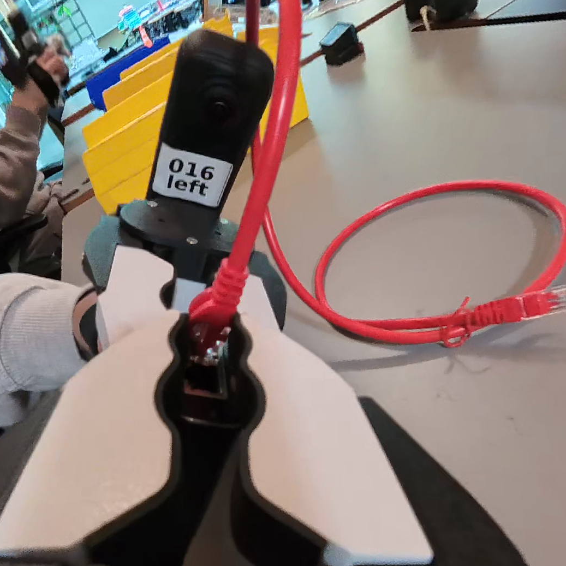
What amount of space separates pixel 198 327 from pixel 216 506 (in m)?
0.121

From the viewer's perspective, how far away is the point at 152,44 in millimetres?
1423

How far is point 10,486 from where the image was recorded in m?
0.063

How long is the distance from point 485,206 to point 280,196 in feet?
0.637

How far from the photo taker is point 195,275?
221mm

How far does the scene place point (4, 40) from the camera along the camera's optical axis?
886mm

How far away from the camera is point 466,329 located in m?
0.233

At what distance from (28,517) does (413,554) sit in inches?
2.30

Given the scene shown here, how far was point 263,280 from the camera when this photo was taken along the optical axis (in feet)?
0.711

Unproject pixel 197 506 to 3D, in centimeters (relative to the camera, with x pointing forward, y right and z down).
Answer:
(12.7, -2.7, 7.0)

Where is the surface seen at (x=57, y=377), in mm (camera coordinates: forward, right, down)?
(291, -166, 69)

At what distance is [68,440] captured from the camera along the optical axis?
0.073 metres

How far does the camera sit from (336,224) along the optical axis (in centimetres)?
37.5

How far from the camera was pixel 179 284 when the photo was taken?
0.226 m

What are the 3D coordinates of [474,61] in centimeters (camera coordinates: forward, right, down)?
(53.1, 18.8, -22.1)
